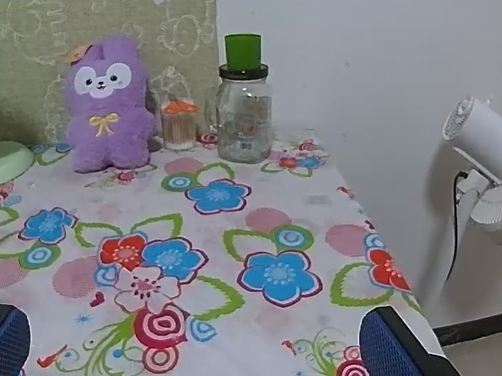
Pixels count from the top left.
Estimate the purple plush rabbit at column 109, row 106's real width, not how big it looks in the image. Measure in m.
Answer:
0.13 m
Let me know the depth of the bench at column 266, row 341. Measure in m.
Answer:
0.33 m
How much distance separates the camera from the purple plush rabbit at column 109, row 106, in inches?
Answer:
25 in
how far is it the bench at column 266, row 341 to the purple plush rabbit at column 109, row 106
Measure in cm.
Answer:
43 cm
